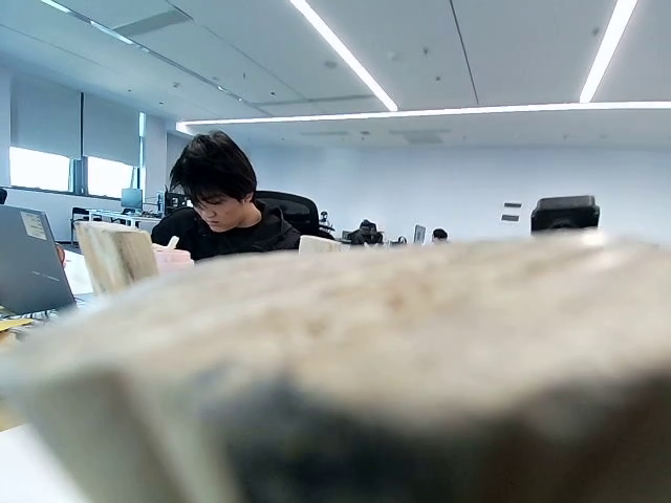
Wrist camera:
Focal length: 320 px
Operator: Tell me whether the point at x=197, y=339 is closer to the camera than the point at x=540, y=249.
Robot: Yep.
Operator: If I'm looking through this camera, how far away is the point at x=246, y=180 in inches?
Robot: 34.8
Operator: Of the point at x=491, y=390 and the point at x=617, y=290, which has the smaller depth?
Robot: point at x=491, y=390
